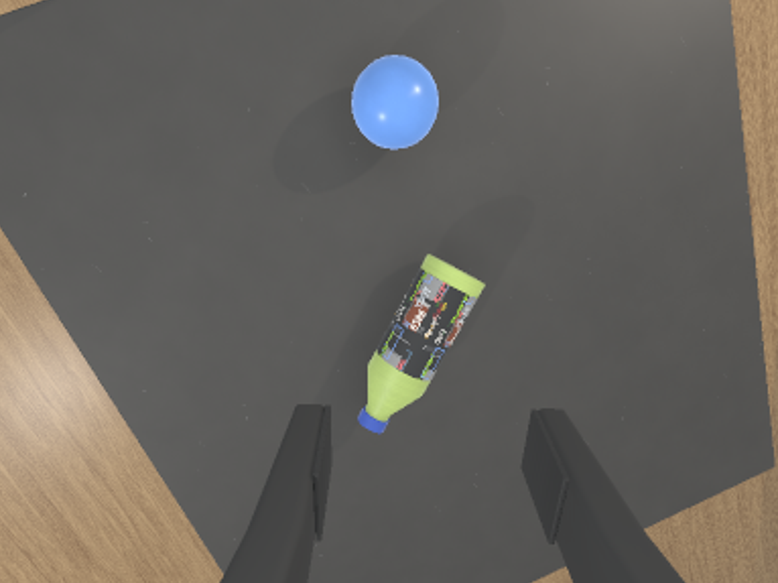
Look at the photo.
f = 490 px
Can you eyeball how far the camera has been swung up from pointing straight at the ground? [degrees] Roughly 19°
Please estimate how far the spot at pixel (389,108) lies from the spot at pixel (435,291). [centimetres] Roughly 16.2cm
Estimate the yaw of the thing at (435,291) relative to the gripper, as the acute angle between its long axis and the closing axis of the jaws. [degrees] Roughly 63°
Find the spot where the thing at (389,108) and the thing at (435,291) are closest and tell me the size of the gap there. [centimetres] Roughly 10.0cm
